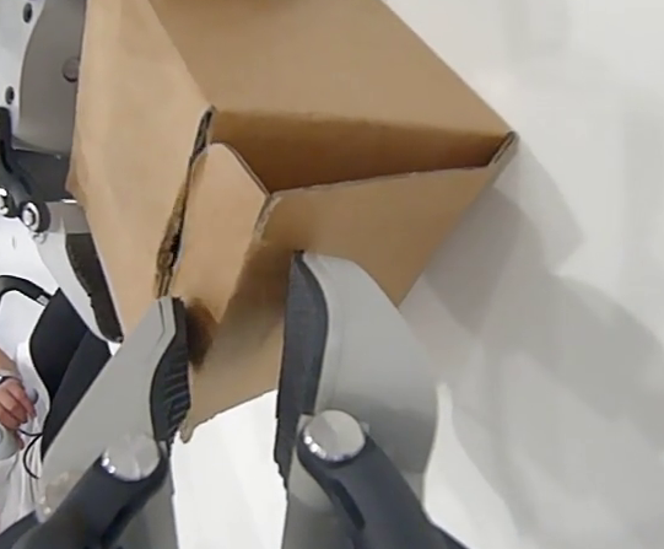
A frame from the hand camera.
- Quick one: depth of the spot at (19, 102)? Answer in a sentence.
- The spot at (19, 102) sits 0.17 m from the camera.
- Please report the distance between the lens and the spot at (44, 81). Answer in a sentence.
- The range from the camera to the spot at (44, 81) is 0.18 m.
- Which is nearer to the camera, would you say: the spot at (517, 184) or the spot at (635, 165)? Answer in a sentence.
- Of the spot at (517, 184) and the spot at (635, 165), the one in front from the camera's view is the spot at (635, 165).
- Camera-to-spot at (581, 300) range? Answer in a sentence.
- The camera is separated from the spot at (581, 300) by 0.13 m.
- Please give distance of the spot at (581, 300) from the spot at (96, 11). Answer in a sentence.
- Between the spot at (581, 300) and the spot at (96, 11), the distance is 0.14 m.
